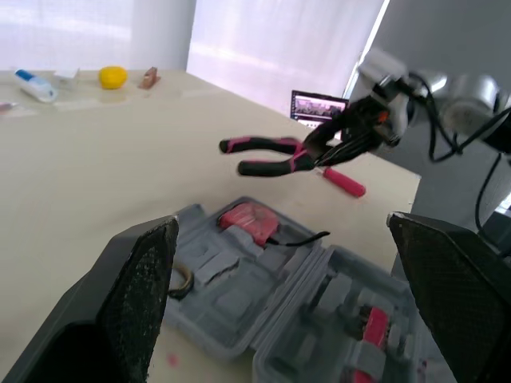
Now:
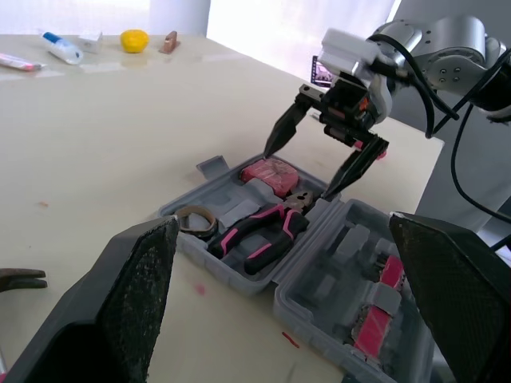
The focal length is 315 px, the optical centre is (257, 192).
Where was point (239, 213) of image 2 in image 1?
[217, 266]
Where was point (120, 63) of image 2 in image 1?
[98, 100]
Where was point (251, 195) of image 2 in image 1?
[230, 245]
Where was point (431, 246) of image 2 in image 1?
on the gripper
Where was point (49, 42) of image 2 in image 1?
[21, 80]
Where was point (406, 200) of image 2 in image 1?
[387, 241]
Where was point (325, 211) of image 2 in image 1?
[306, 260]
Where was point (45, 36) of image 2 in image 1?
[18, 73]
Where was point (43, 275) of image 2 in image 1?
out of view
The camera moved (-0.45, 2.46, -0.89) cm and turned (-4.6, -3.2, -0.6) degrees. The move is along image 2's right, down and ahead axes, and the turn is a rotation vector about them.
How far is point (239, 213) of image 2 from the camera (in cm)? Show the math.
Same point in image 1: (217, 266)
Lens distortion: small
With the camera's turn undone = (217, 266) rotated by (4.6, 3.2, 0.6) degrees = (235, 239)
Parallax in y = 239 − 213 = 26 px
Pixels from centre = 239 − 192 = 47 px
Depth = (focal length × move down − pixels from centre × move ahead) / parallax = (315 × 2.46 − 47 × (-0.89)) / 26 = (774.9 − (-41.83)) / 26 = 816.73 / 26 = 31.4 cm
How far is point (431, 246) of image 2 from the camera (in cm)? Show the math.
Same point in image 1: it moves with the camera, so can't triangulate
Estimated depth ≈ 7.9 cm
